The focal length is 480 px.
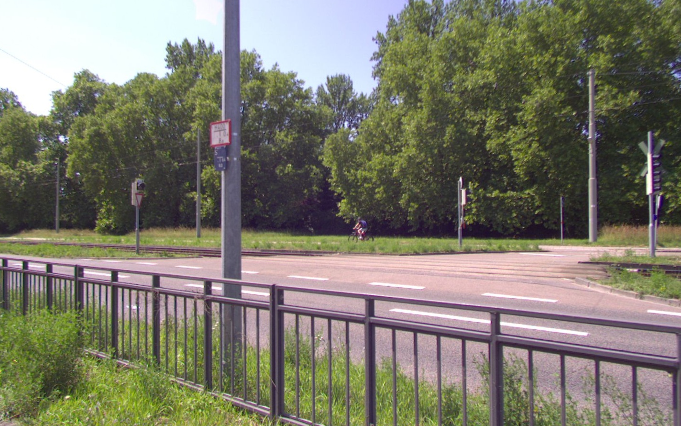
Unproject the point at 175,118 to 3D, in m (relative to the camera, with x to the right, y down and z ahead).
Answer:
(-23.41, -13.01, 66.45)

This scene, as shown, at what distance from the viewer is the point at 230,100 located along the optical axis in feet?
12.6

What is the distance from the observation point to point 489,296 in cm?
1027

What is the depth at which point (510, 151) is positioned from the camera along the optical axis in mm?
38705

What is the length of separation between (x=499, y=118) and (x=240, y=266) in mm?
30035

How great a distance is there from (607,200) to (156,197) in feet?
150

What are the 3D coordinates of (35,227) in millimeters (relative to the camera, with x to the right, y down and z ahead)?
(-47983, 2166, 72100)

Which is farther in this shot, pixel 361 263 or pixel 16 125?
pixel 16 125

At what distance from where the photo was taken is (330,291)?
428 inches

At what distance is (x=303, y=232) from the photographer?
204 feet

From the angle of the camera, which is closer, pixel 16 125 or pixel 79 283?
pixel 79 283

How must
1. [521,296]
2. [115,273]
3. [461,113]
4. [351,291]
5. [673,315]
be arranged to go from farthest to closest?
1. [461,113]
2. [115,273]
3. [351,291]
4. [521,296]
5. [673,315]

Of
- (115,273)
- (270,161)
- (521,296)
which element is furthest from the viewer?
(270,161)

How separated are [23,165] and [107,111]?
56.9 ft

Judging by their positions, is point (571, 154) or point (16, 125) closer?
point (571, 154)

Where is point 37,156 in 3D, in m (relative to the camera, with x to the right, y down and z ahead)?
(-46.44, -8.41, 70.15)

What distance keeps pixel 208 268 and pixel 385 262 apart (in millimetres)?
6728

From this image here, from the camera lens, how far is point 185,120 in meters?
70.1

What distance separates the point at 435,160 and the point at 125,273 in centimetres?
3042

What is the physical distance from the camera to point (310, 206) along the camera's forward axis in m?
68.7

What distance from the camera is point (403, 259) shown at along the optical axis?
67.3ft

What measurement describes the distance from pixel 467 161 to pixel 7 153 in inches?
2734

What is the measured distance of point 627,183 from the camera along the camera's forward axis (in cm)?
3566
